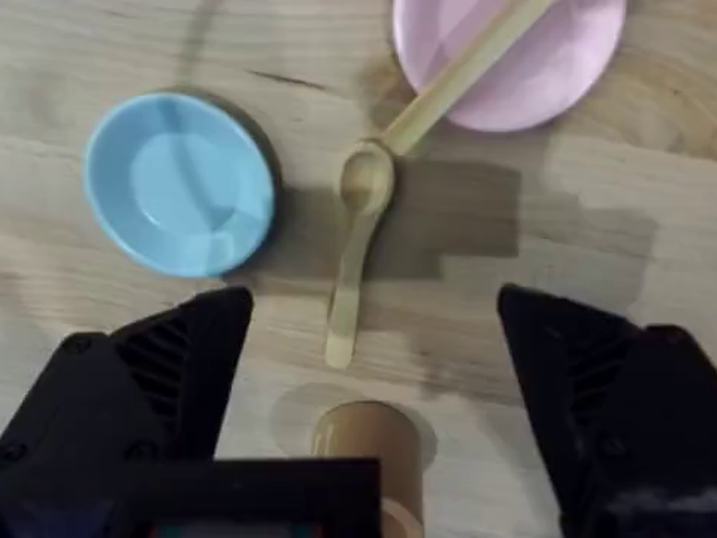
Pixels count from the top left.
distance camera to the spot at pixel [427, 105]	8 inches.
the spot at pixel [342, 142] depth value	9 inches.
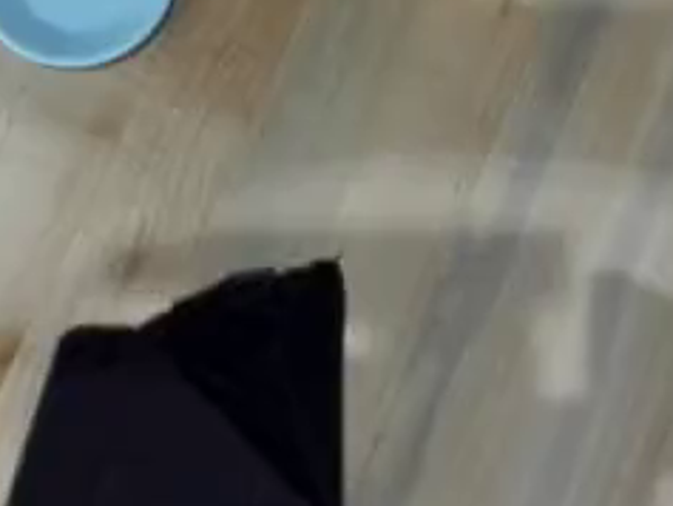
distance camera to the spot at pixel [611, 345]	16 inches.
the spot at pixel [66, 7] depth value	16 inches.
